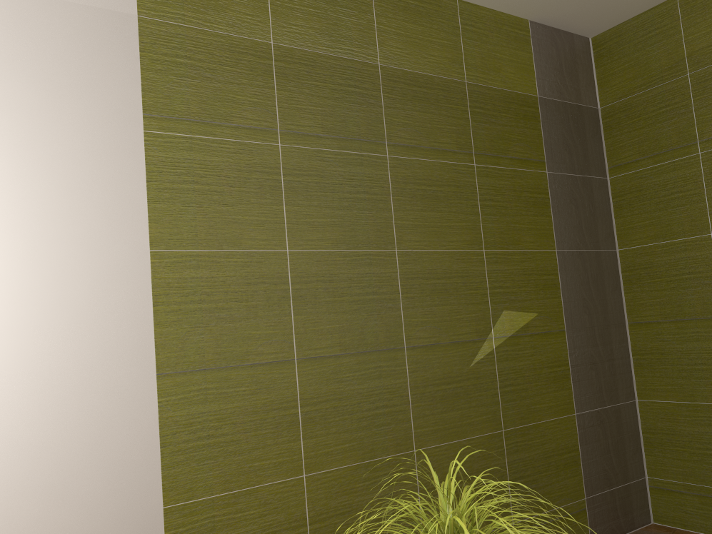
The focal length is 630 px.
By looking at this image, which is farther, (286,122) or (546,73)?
(546,73)

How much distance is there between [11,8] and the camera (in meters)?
1.98

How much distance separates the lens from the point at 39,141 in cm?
198

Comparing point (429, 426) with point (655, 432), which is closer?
point (429, 426)

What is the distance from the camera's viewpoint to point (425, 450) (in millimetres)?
2651

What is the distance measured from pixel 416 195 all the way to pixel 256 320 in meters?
0.96

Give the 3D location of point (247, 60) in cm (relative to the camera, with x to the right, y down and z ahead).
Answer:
(-42, -79, 242)

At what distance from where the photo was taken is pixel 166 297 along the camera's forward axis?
214 centimetres

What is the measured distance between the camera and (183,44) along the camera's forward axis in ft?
7.51

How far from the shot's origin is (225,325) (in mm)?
2238

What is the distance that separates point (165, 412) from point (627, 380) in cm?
253

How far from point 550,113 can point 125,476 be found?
2708 millimetres

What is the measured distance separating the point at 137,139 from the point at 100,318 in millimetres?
615

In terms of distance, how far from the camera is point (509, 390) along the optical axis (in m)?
2.97

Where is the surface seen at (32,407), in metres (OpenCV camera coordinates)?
(-0.96, 0.42, 1.88)

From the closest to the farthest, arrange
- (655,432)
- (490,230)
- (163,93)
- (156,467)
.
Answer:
(156,467) → (163,93) → (490,230) → (655,432)

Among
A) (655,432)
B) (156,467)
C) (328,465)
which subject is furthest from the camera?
(655,432)

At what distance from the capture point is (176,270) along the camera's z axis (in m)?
2.17

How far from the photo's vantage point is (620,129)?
356 cm

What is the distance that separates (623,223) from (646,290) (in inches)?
15.4

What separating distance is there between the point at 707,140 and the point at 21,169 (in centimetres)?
305

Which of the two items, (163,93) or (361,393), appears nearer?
(163,93)

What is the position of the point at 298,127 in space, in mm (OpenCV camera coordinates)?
(-227, -555, 2514)
